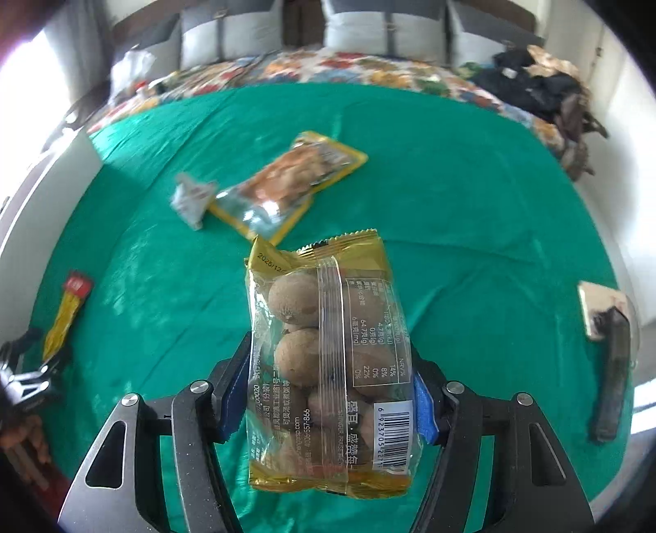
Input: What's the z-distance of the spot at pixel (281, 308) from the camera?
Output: 4.0 in
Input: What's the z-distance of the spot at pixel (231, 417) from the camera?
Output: 2.6 in
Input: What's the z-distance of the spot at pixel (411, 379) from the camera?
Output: 3.3 in
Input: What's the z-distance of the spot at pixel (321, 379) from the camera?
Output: 3.3 in
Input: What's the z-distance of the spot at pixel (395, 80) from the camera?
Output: 23.4 in
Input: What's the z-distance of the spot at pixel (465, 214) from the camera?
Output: 8.7 in
